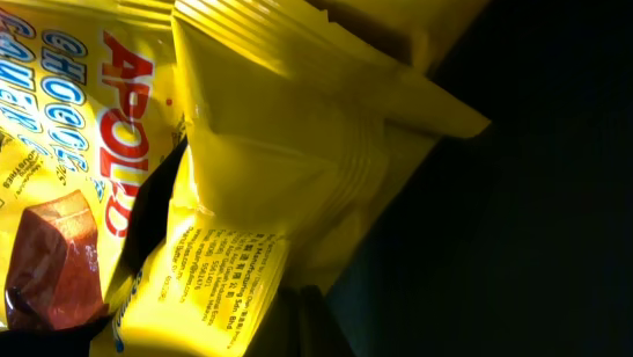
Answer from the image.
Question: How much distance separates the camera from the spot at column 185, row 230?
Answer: 9 cm, roughly.

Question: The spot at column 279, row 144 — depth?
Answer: Depth: 9 cm.

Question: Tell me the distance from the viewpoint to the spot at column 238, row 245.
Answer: Its depth is about 9 cm.

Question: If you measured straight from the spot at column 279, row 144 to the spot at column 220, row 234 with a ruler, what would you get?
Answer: About 3 cm, straight-line.

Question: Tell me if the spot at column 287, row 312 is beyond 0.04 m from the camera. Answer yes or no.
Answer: yes

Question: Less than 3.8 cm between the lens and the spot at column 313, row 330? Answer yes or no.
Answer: no

